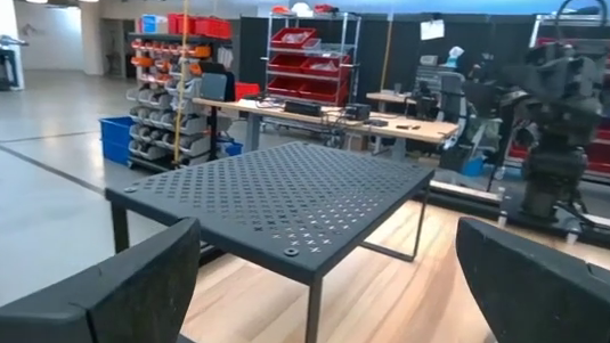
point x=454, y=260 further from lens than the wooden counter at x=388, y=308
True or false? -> true
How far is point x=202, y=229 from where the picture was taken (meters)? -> about 0.275 m
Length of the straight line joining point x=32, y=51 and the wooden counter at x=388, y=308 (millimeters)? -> about 7046 mm
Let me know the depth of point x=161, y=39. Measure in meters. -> about 2.973 m
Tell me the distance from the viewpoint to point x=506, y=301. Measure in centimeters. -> about 8.6 cm
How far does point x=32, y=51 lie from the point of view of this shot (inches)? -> about 220.8 in
